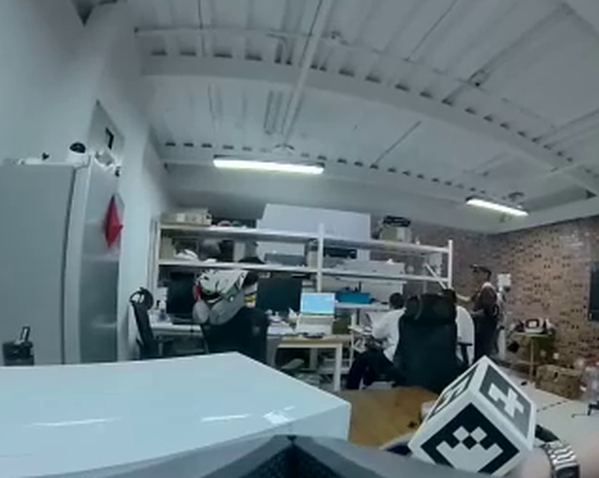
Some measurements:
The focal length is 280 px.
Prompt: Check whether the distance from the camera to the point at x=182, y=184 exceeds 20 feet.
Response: nope

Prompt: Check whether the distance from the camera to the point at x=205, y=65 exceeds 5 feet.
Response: yep

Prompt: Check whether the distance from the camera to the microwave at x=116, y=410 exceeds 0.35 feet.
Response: yep

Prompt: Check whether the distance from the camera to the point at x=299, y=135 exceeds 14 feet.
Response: nope

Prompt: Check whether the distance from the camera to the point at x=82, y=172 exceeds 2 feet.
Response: yep

